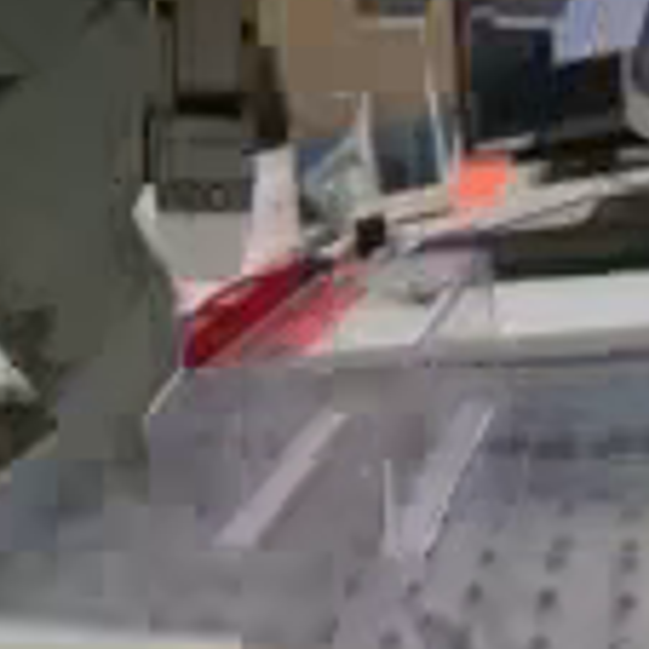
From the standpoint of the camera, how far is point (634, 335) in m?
0.71

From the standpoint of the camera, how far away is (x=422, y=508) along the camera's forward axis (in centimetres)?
31.8

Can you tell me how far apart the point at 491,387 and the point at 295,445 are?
0.17 meters

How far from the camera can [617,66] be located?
40.29 inches

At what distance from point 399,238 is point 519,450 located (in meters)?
0.86

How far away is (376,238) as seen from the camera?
1.17 metres

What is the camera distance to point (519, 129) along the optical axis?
1.10m

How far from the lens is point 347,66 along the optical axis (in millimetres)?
2910

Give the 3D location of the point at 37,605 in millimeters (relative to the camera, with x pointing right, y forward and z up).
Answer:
(-127, 355, -94)

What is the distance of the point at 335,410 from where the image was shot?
284 millimetres

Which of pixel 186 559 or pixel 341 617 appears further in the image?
pixel 186 559

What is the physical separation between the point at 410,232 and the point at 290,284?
27.0cm

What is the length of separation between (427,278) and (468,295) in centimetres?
6.4

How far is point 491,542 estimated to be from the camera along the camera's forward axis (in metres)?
0.31

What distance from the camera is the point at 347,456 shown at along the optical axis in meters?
0.29

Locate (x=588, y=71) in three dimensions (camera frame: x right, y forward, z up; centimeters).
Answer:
(35.8, 104.5, 25.8)

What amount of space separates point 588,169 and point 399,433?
1232 millimetres

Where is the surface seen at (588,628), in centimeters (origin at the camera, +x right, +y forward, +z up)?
(8.6, 25.7, -7.5)

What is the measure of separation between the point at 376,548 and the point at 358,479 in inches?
0.79
